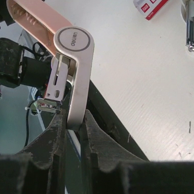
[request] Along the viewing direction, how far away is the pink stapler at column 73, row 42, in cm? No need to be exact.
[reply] 13 centimeters.
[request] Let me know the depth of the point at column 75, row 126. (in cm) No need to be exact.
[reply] 11 centimeters.
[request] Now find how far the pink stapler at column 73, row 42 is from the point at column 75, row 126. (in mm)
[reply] 53 millimeters.
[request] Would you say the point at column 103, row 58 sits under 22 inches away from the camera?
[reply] Yes.
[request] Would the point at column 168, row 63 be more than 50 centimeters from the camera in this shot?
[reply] No.
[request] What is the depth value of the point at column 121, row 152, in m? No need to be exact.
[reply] 0.08 meters.
